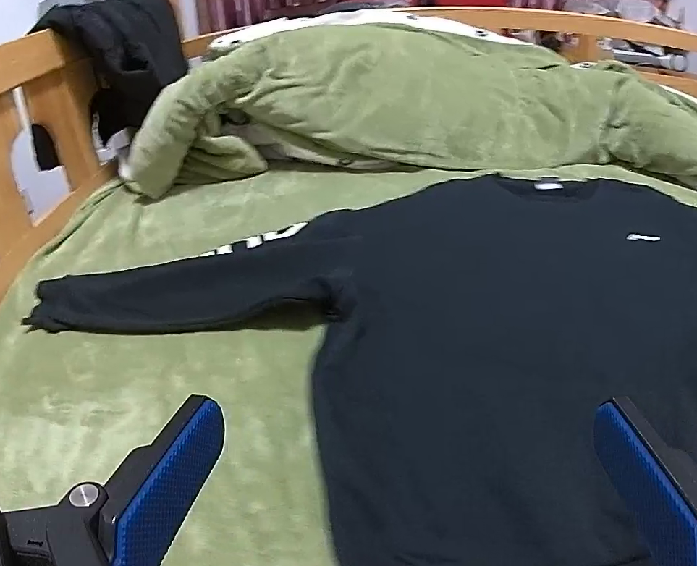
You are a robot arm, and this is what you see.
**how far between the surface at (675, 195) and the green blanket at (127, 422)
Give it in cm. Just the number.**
84.4

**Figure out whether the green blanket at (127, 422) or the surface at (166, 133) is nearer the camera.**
green blanket at (127, 422)

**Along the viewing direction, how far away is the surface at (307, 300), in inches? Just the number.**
17.8

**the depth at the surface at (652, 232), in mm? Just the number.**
510

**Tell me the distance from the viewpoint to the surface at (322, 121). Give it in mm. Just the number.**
729

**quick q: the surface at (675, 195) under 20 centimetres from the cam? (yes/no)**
no

